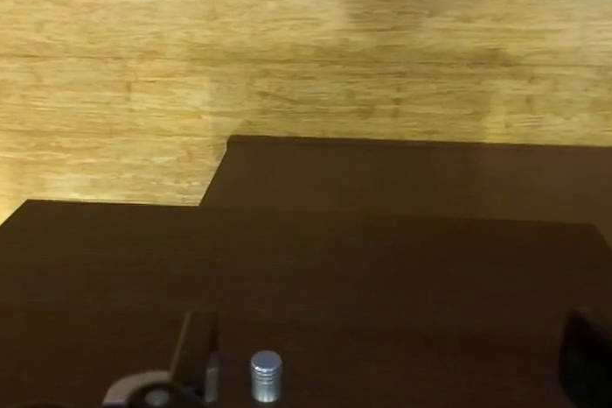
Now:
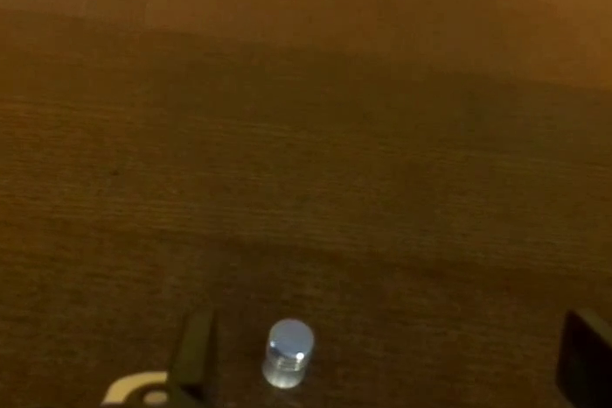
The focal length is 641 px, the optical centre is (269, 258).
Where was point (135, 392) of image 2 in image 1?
on the gripper
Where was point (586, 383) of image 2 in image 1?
on the gripper
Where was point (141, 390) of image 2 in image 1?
on the gripper
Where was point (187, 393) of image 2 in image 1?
on the gripper
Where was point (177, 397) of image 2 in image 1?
on the gripper
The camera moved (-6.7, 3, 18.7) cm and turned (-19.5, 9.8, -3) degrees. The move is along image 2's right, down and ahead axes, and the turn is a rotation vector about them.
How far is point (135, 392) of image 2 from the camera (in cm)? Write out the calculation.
Match in image 1: it moves with the camera, so can't triangulate
Depth ≈ 11.7 cm
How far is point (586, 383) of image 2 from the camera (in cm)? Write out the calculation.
Match in image 1: it moves with the camera, so can't triangulate
Depth ≈ 14.9 cm
